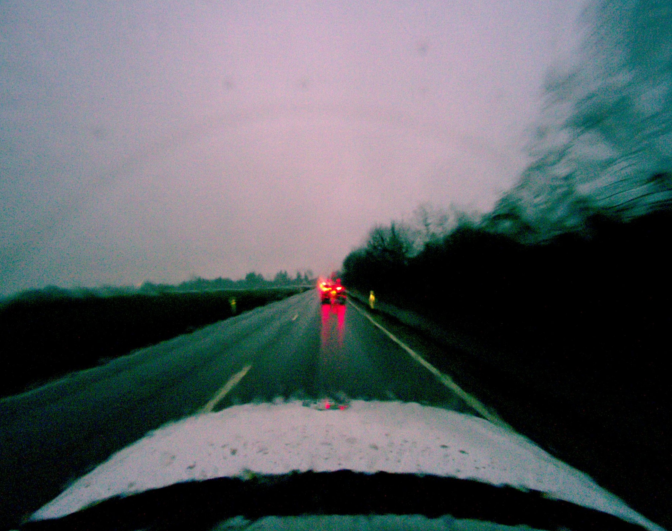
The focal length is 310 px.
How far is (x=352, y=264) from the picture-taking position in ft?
176

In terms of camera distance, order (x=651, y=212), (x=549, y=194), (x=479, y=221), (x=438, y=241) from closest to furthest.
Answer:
(x=651, y=212) → (x=549, y=194) → (x=479, y=221) → (x=438, y=241)

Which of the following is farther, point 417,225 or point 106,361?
point 417,225

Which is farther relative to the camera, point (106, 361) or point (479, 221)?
point (479, 221)

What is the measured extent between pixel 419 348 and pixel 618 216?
8.69 metres

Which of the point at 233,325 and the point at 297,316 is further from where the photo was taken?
the point at 233,325

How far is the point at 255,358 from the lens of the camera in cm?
625

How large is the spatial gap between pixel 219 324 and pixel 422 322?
8.70 meters

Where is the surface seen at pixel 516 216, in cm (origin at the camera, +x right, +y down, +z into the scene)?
(808, -214, 1449)

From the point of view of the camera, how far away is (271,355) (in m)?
6.65

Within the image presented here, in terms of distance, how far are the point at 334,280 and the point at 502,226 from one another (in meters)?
12.3

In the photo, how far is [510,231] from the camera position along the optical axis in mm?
13594

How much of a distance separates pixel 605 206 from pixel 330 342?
994 cm

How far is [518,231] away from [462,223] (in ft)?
36.6

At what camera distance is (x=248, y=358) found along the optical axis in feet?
21.1

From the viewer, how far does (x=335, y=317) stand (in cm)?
2431

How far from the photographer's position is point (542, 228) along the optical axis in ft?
39.1

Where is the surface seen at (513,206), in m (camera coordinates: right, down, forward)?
(7.89, -2.54, 14.38)

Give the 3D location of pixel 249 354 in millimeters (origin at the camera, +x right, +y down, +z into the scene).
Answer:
(-1876, 1914, 6576)

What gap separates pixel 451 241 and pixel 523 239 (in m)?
8.49

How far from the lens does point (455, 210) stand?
926 inches

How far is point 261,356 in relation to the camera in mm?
6517

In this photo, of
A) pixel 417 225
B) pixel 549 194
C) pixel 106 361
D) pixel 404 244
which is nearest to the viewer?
pixel 106 361
